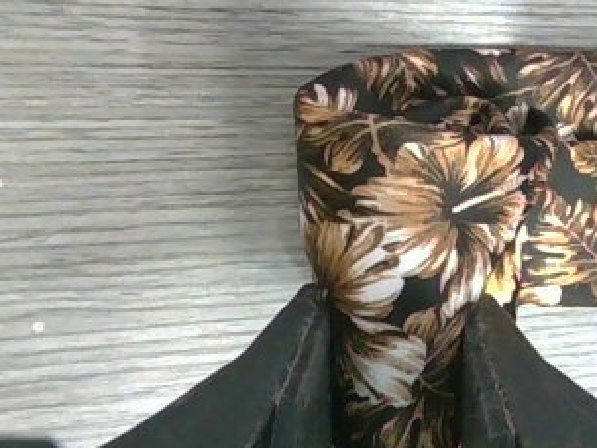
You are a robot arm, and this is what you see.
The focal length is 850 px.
Which object lies further away from the lens, point 364,423 or point 140,10?
point 140,10
Which object lies further away from the lens, point 505,315 or point 277,83?
point 277,83
Which object lies further away from the lens, point 493,280 or point 590,354?
point 590,354
Give the depth of point 108,223 relative to the camera. Use centimetres.
roughly 16.5 centimeters
